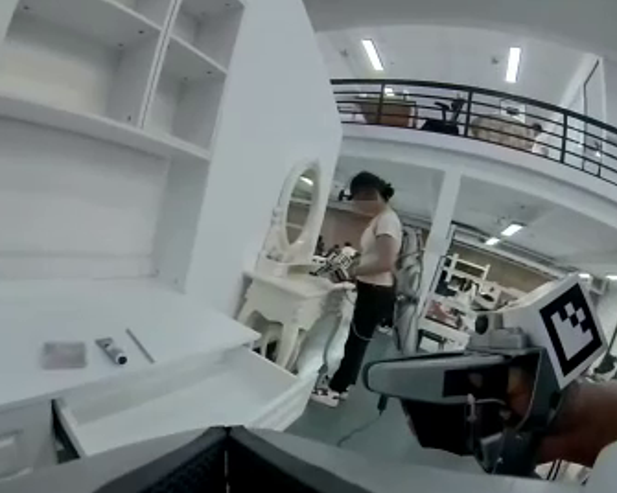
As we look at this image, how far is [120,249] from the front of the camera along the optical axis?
90.4 cm

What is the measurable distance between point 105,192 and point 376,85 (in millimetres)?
4838

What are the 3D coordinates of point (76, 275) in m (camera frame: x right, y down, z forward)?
(-0.791, 0.076, 0.743)

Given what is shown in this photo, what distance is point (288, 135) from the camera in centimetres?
180.4

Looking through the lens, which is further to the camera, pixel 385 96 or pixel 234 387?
pixel 385 96

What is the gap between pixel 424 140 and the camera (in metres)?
4.110

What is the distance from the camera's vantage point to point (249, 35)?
127.4 cm

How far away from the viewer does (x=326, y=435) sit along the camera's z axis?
5.122 ft

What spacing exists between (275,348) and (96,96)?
63.62 inches

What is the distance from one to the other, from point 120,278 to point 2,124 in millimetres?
675

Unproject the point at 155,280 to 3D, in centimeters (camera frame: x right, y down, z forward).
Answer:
(-61.6, 12.9, 101.3)

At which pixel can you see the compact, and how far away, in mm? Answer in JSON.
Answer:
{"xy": [63, 354], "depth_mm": 360}

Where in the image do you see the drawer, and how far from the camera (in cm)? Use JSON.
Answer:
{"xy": [172, 405], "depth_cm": 52.7}

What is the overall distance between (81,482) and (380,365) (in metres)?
0.211

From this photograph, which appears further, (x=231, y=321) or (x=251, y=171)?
(x=251, y=171)

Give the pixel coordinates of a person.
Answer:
(376, 280)

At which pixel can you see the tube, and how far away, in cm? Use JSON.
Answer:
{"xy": [111, 354], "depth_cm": 42.5}

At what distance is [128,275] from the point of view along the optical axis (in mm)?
938

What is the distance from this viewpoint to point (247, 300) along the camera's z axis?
1720 mm

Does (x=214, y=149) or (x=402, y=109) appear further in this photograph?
(x=402, y=109)

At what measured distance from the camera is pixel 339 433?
1626 millimetres
